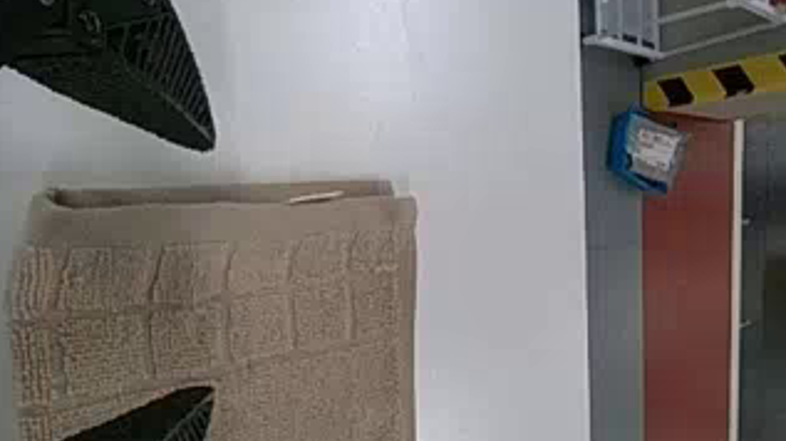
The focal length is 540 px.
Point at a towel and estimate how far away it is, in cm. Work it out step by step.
Position in the image: (226, 288)
Endpoints: (16, 376), (413, 373)
Span in pixels = sqrt((413 - 16)^2 + (376 - 373)^2) = 397 px
Actual span: about 17.5 cm
Depth = focal length * actual span / span in pixels = 540 * 17.5 / 397 = 23.8 cm
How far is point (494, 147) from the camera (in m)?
0.33
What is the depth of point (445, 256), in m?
0.31
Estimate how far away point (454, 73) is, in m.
0.30
